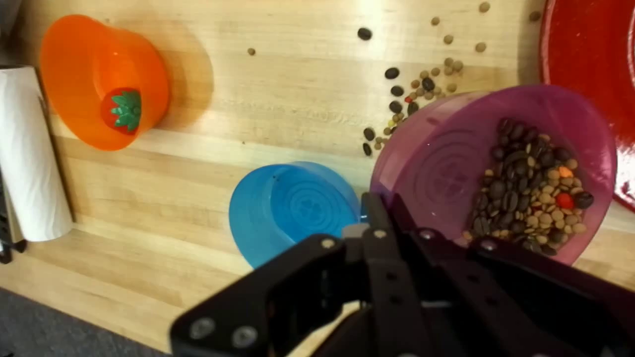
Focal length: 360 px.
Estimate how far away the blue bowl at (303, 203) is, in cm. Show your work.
Actual size ≈ 11.5 cm
Edge pixels: (230, 228), (349, 183)
Size in the image = √((349 - 230)² + (228 - 183)²) = 127 px
Depth = focal length × actual size / size in the image = 360 × 11.5 / 127 = 32.6 cm
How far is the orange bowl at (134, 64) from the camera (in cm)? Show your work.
Actual size ≈ 11.4 cm
Edge pixels: (61, 18), (143, 132)
Size in the image = √((143 - 61)² + (132 - 18)²) = 140 px
Depth = focal length × actual size / size in the image = 360 × 11.4 / 140 = 29.3 cm
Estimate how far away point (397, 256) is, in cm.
10.9
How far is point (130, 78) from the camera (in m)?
0.359
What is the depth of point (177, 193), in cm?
39.5
